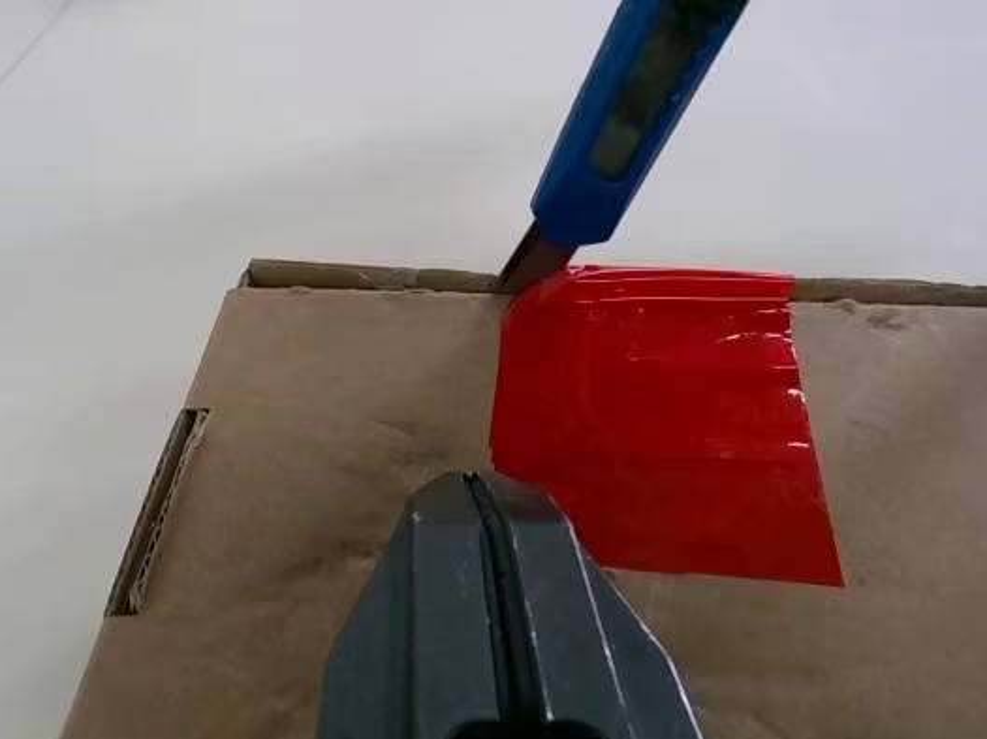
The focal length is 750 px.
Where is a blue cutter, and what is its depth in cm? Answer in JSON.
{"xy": [632, 119], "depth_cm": 10.0}
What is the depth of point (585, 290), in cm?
12.7
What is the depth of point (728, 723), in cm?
8.9
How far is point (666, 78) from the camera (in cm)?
9.6
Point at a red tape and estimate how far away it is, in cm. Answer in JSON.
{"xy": [660, 416], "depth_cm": 11.5}
